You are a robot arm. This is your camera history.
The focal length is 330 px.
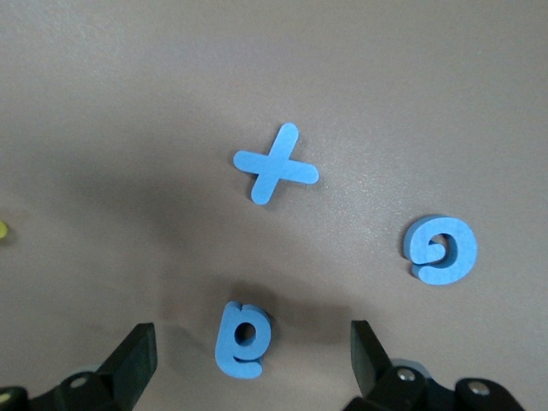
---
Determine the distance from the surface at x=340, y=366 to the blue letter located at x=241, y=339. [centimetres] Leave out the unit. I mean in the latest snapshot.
5.0
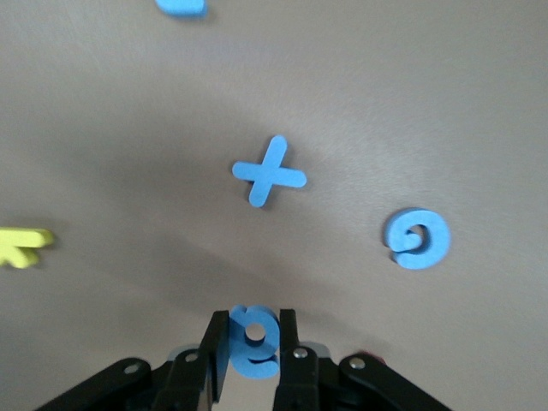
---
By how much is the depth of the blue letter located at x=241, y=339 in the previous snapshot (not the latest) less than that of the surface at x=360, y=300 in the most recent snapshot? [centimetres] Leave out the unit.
2.6
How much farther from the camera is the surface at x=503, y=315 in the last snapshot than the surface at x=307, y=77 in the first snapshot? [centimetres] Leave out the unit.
3.6
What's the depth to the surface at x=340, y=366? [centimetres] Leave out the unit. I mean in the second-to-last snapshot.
16.0
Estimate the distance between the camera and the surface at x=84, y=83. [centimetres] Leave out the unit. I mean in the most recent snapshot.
16.9
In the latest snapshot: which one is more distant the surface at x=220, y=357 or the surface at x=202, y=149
surface at x=202, y=149
